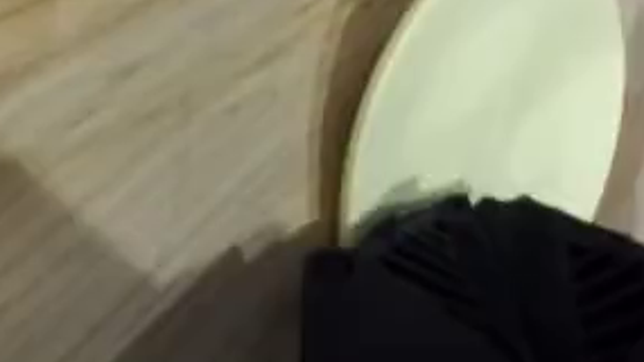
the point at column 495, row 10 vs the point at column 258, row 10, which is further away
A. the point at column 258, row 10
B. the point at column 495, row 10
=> B.
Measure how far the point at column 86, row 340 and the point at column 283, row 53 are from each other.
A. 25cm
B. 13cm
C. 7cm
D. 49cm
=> C.
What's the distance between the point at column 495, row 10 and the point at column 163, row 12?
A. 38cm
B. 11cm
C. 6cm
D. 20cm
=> B.
